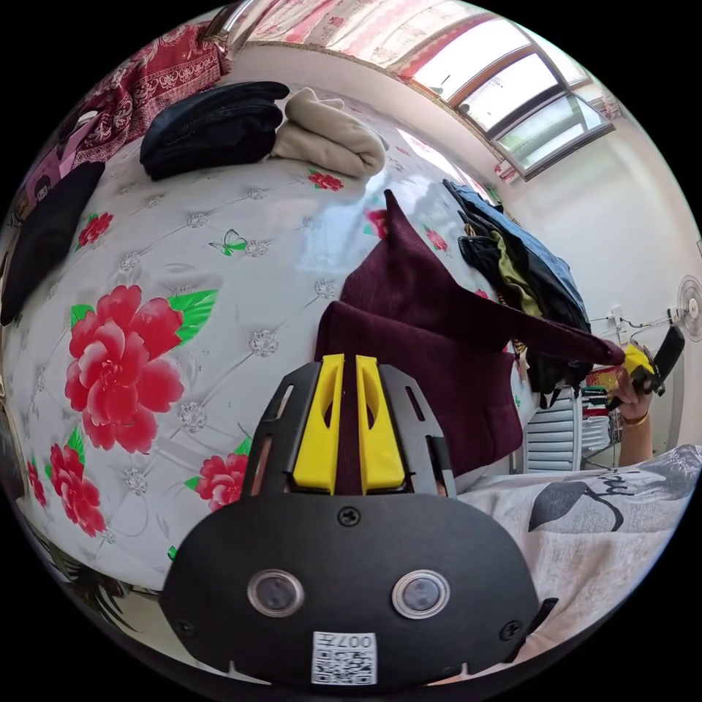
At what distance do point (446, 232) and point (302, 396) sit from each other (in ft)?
1.944

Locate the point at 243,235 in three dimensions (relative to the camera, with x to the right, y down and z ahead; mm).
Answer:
(-144, -159, 218)

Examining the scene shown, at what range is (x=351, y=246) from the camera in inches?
11.59

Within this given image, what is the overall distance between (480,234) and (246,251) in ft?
2.374

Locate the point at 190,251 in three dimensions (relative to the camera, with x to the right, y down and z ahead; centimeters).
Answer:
(-19.8, -12.8, 18.1)

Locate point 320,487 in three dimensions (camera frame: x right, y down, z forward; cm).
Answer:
(-1.1, 4.3, 6.0)

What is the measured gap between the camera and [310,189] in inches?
11.50

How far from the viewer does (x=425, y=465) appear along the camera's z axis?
6.4 cm

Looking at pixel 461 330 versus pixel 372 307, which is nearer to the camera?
pixel 372 307

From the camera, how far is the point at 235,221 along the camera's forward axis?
0.216m

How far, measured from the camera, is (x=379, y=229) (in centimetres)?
33.9

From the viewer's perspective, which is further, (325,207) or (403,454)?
(325,207)

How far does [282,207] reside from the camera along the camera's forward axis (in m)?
0.256

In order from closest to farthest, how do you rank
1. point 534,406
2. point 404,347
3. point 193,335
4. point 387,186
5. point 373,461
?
1. point 373,461
2. point 193,335
3. point 404,347
4. point 387,186
5. point 534,406

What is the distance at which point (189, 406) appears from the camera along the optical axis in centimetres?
15.5

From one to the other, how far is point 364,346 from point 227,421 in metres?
0.160

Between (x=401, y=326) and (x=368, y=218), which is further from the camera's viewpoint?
(x=368, y=218)

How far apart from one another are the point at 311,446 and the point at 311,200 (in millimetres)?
374

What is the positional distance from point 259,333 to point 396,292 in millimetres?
196

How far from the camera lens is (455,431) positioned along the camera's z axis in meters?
0.257

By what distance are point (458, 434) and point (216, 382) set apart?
0.309 m

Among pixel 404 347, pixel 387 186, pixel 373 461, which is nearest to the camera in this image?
pixel 373 461

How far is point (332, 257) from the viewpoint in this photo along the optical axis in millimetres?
272
